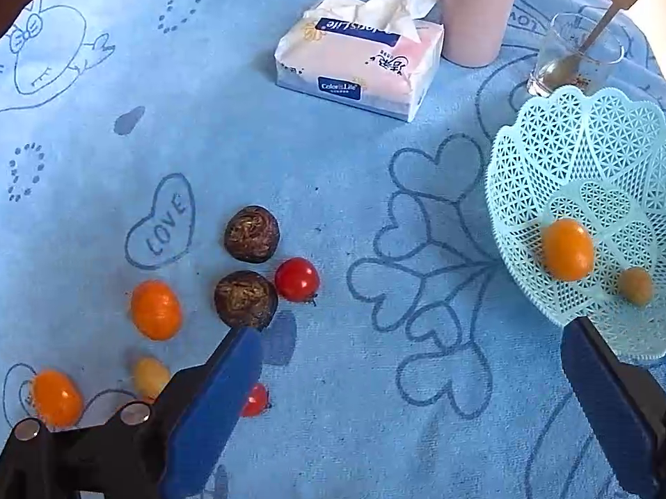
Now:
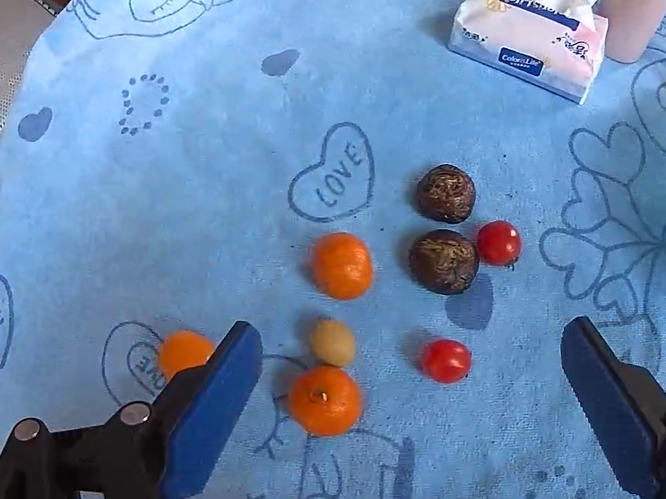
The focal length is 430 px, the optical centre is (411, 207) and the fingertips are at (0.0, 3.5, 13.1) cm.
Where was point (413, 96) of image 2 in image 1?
[233, 140]
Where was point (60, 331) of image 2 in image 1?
out of view
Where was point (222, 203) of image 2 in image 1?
[77, 259]
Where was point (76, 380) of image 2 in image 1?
out of view
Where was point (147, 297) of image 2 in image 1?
[28, 343]
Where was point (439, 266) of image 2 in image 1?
[232, 307]
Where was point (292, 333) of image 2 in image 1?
[126, 370]
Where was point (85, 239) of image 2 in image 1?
out of view
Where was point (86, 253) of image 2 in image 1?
out of view
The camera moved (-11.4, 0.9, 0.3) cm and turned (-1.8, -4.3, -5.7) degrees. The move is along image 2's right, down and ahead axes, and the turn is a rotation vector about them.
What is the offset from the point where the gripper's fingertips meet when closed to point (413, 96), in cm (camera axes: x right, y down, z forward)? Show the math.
Match in image 1: (233, 140)
Lens distortion: too large to triangulate
Depth by eye ≈ 33.3 cm
Right of the camera ≈ 0.2 cm
Down from the camera ≈ -8.9 cm
From the fingertips = (right, down, depth) - fingertips = (0.2, -8.9, 33.3) - (0.0, 3.5, 13.1) = (0.2, -12.4, 20.2) cm
Between the fingers? no
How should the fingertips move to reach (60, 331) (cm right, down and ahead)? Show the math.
Match in image 1: out of view, so can't triangulate
Depth by eye ≈ 21.3 cm
Right of the camera ≈ -24.2 cm
Down from the camera ≈ 8.5 cm
From the fingertips = (right, down, depth) - fingertips = (-24.2, 8.5, 21.3) - (0.0, 3.5, 13.1) = (-24.2, 5.0, 8.2) cm
Between the fingers? no
